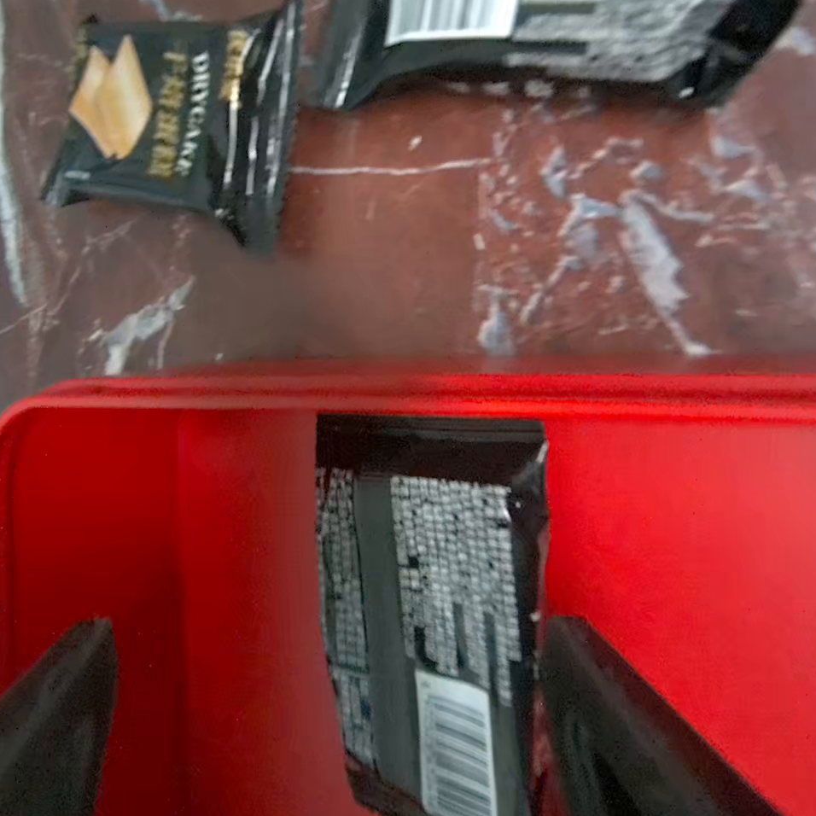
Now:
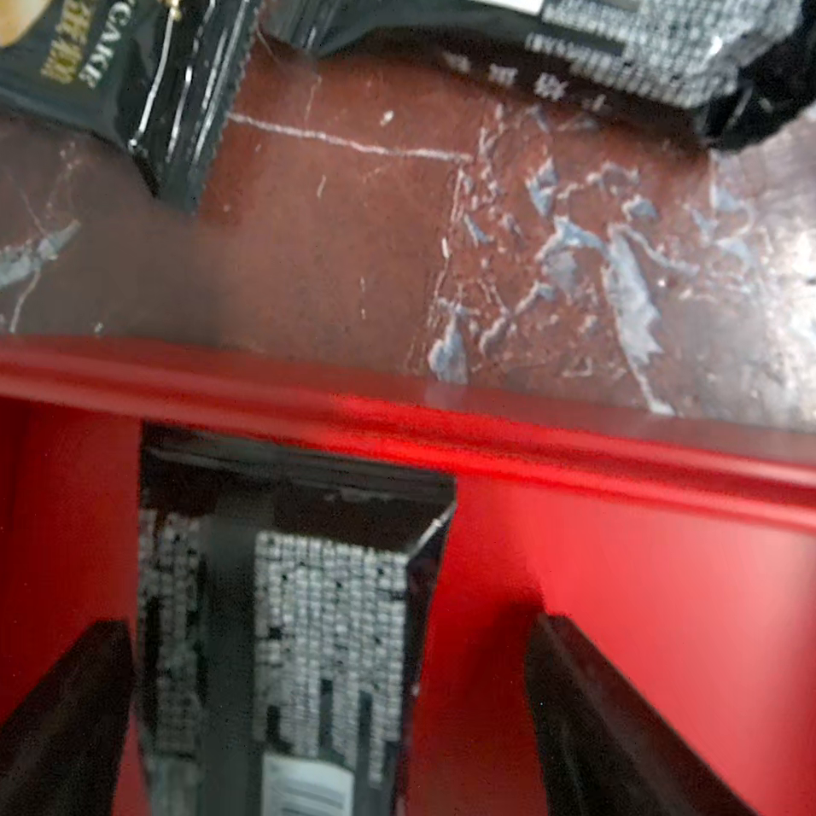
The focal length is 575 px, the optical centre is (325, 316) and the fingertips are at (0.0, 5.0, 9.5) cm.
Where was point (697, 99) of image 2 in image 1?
[666, 71]
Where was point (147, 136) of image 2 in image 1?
[230, 202]
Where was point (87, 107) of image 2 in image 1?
[185, 191]
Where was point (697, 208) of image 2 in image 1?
[702, 160]
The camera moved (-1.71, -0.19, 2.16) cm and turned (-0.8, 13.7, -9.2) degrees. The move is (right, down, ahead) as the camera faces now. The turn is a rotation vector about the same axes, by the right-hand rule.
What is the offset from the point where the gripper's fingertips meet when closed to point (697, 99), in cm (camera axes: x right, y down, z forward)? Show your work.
Same point in image 1: (666, 71)
Lens distortion: small
Without the rotation = (666, 71) rotated by (0.8, -13.7, 9.2) degrees = (532, 130)
Shift in x = 532 − 697 = -165 px
Pixels from centre = 532 − 325 = 207 px
Depth = (focal length × move right − pixels from centre × move ahead) ÷ shift = (575 × (-1.71) − 207 × 2.16) ÷ (-165) = (-983.25 − 447.12) ÷ (-165) = -1430.37 ÷ (-165) = 8.7 cm
Right of the camera ≈ 5.6 cm
Down from the camera ≈ -3.1 cm
From the fingertips = (right, down, depth) − fingertips = (5.6, -3.1, 8.7) − (0.0, 5.0, 9.5) = (5.6, -8.1, -0.8) cm
If I closed now, would that point be between the fingertips? no
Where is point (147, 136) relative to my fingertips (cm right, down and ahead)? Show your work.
Same point in image 1: (230, 202)
Lens distortion: small
Without the rotation = (230, 202) rotated by (0.8, -13.7, 9.2) degrees = (102, 159)
Shift in x = 102 − 147 = -45 px
Pixels from centre = 102 − 325 = -223 px
Depth = (focal length × move right − pixels from centre × move ahead) ÷ shift = (575 × (-1.71) − (-223) × 2.16) ÷ (-45) = (-983.25 − (-481.68)) ÷ (-45) = -501.57 ÷ (-45) = 11.1 cm
Right of the camera ≈ -3.4 cm
Down from the camera ≈ -3.2 cm
From the fingertips = (right, down, depth) − fingertips = (-3.4, -3.2, 11.1) − (0.0, 5.0, 9.5) = (-3.4, -8.2, 1.6) cm
If I closed now, would that point be between the fingertips? no
